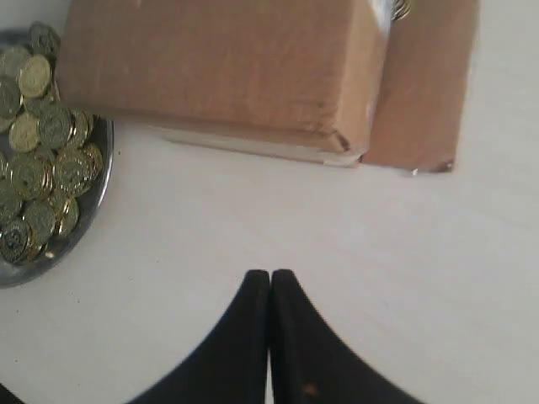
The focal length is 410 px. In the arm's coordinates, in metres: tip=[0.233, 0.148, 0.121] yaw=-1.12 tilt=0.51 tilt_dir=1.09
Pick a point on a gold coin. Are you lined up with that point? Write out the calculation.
Gold coin: at (23, 134)
Spot straight below the gripper: (333, 250)
Gap right in the picture ≈ -0.238 m
Gap up in the picture ≈ 0.076 m
Picture right, in the arm's axes = (cos(yaw), sin(yaw)) = (cos(-1.12), sin(-1.12)) = (0.436, -0.900)
Picture up, in the arm's axes = (-sin(yaw), cos(yaw)) = (0.900, 0.436)
Move = gap right · picture right + gap up · picture up = -0.238 · (0.436, -0.900) + 0.076 · (0.900, 0.436) = (-0.035, 0.247) m
New position = tip + move = (0.233, 0.148) + (-0.035, 0.247) = (0.198, 0.395) m
Length of the move = √((-0.035)² + 0.247²) = 0.249 m
Lined up (within 0.02 m)? 0.249 ≥ 0.02, so no
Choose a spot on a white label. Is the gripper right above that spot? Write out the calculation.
White label: at (382, 16)
Spot straight below the gripper: (333, 250)
Gap right in the picture ≈ 0.029 m
Gap up in the picture ≈ 0.114 m
Picture right, in the arm's axes = (cos(yaw), sin(yaw)) = (cos(-1.12), sin(-1.12)) = (0.436, -0.900)
Picture up, in the arm's axes = (-sin(yaw), cos(yaw)) = (0.900, 0.436)
Move = gap right · picture right + gap up · picture up = 0.029 · (0.436, -0.900) + 0.114 · (0.900, 0.436) = (0.115, 0.024) m
New position = tip + move = (0.233, 0.148) + (0.115, 0.024) = (0.348, 0.172) m
Length of the move = √(0.115² + 0.024²) = 0.117 m
Lined up (within 0.02 m)? 0.117 ≥ 0.02, so no
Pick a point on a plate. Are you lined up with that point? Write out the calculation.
Plate: at (13, 275)
Spot straight below the gripper: (333, 250)
Gap right in the picture ≈ -0.226 m
Gap up in the picture ≈ -0.028 m
Picture right, in the arm's axes = (cos(yaw), sin(yaw)) = (cos(-1.12), sin(-1.12)) = (0.436, -0.900)
Picture up, in the arm's axes = (-sin(yaw), cos(yaw)) = (0.900, 0.436)
Move = gap right · picture right + gap up · picture up = -0.226 · (0.436, -0.900) + (-0.028) · (0.900, 0.436) = (-0.124, 0.191) m
New position = tip + move = (0.233, 0.148) + (-0.124, 0.191) = (0.109, 0.339) m
Length of the move = √((-0.124)² + 0.191²) = 0.228 m
Lined up (within 0.02 m)? 0.228 ≥ 0.02, so no
